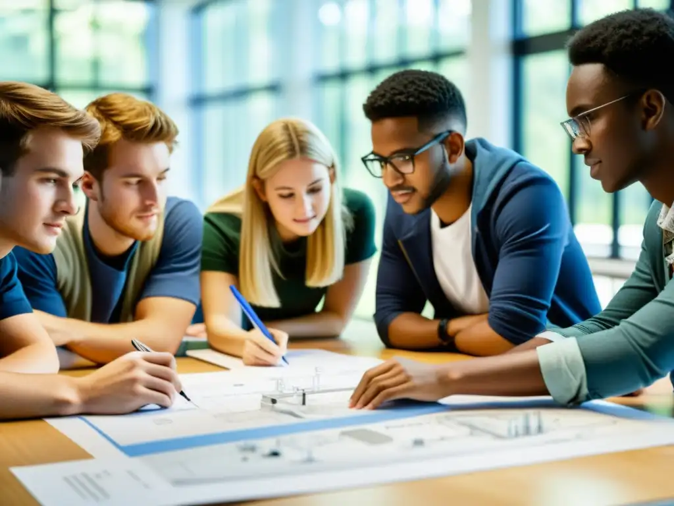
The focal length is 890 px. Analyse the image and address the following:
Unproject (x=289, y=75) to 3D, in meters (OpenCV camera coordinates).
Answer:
(-0.46, -1.69, 8.54)

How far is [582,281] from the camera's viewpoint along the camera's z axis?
2330 mm

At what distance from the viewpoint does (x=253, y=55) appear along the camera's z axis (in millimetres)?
9383

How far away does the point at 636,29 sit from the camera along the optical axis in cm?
156

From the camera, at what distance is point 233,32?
9.96 meters

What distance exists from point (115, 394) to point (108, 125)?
2.83ft

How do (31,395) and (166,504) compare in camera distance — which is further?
(31,395)

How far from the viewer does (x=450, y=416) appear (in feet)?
4.69

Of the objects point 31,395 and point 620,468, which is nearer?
point 620,468

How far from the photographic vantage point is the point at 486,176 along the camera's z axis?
229 centimetres

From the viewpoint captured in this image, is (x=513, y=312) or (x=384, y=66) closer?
(x=513, y=312)

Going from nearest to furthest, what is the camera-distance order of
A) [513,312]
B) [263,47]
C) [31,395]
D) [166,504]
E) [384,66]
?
[166,504], [31,395], [513,312], [384,66], [263,47]

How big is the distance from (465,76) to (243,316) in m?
3.72

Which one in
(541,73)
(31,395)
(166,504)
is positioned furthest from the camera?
(541,73)

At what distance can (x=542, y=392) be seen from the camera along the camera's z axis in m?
1.53

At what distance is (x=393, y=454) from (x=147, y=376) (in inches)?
21.0

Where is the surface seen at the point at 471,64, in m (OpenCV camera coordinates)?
(0.89, -1.24, 5.91)

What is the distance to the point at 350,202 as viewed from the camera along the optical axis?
277cm

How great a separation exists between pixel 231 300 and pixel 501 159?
0.84 meters

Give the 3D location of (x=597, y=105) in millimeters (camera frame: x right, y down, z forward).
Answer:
(452, -256, 1550)

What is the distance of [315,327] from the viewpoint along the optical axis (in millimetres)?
2625

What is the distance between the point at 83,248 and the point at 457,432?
49.9 inches

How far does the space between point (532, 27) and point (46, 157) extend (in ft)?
15.1
